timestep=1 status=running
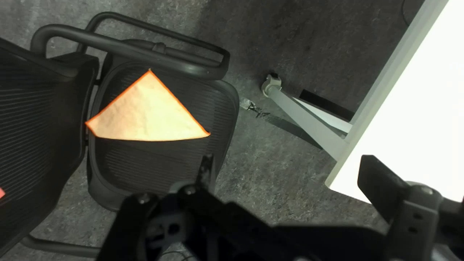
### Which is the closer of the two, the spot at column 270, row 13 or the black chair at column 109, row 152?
black chair at column 109, row 152

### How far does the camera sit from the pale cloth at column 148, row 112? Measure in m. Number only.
0.80

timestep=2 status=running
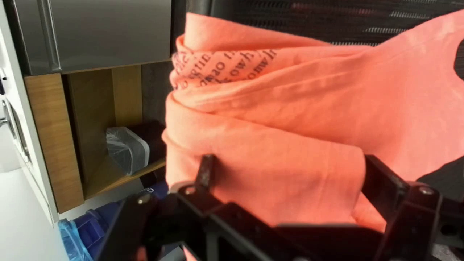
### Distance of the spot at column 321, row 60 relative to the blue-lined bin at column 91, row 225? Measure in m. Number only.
1.64

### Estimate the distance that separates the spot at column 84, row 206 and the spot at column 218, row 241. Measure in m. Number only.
1.89

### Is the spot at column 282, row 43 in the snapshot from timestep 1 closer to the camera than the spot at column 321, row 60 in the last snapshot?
no

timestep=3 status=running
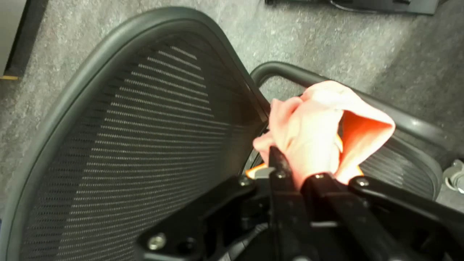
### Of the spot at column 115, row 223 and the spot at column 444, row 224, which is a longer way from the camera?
spot at column 115, row 223

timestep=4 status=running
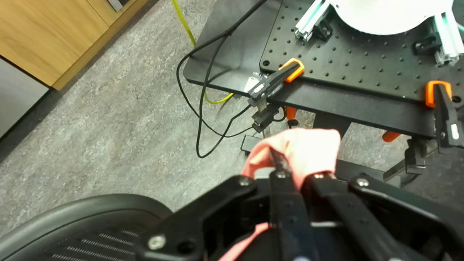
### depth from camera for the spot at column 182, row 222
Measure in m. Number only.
0.09

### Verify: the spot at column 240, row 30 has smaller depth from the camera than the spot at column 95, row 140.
yes

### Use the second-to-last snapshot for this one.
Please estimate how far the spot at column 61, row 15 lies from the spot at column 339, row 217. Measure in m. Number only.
1.77

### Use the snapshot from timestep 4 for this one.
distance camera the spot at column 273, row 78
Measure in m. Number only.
0.43

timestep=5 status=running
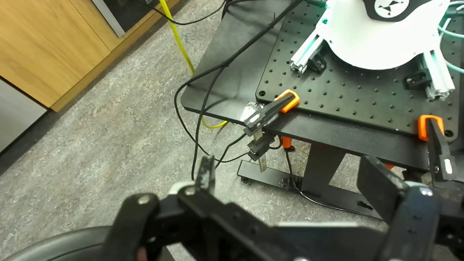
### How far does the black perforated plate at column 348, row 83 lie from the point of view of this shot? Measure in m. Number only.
0.45

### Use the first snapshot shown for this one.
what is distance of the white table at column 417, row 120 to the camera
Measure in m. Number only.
0.54

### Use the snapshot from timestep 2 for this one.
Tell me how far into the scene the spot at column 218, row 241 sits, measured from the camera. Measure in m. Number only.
0.10

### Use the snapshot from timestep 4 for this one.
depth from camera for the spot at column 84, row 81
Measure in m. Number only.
1.63

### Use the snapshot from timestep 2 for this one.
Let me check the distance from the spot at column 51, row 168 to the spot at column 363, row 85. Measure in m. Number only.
1.54

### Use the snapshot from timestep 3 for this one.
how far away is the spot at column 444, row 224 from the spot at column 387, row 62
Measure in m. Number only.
1.12

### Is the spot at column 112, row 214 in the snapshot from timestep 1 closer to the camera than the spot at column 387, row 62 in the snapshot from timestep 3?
no

